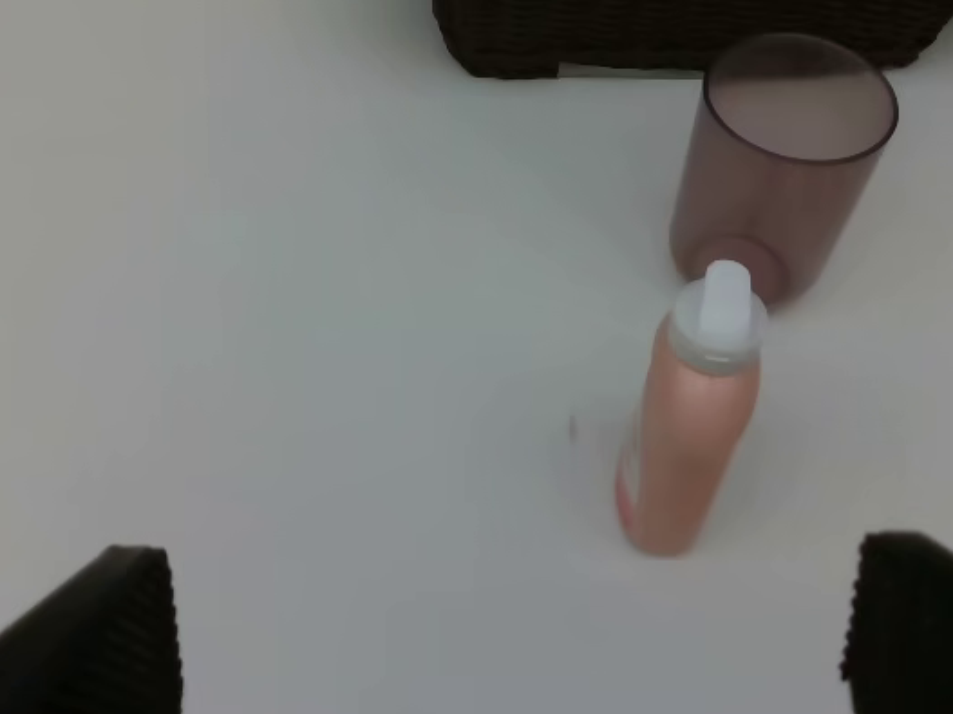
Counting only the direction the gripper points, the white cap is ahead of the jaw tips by 7.5 in.
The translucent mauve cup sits 11.4 in from the gripper's fingertips.
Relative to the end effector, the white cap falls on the right.
